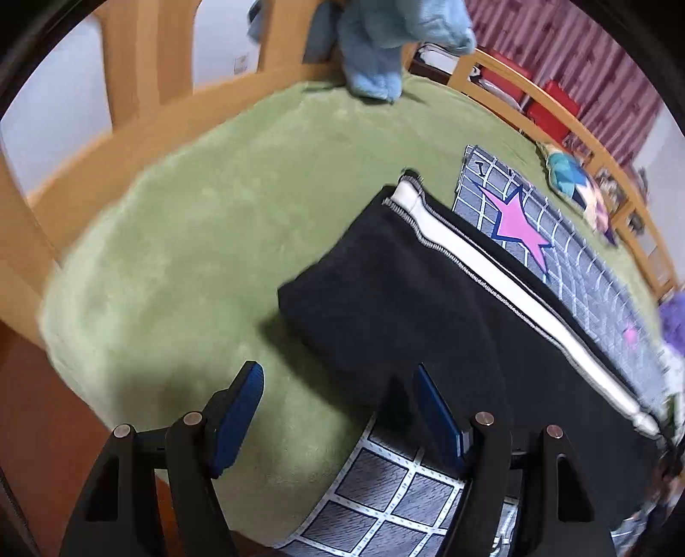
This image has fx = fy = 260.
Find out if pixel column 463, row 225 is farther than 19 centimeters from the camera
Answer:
Yes
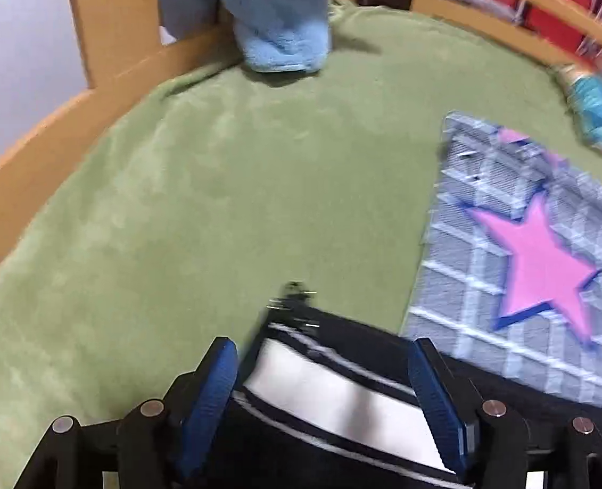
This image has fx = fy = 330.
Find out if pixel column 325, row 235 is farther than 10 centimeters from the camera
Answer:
Yes
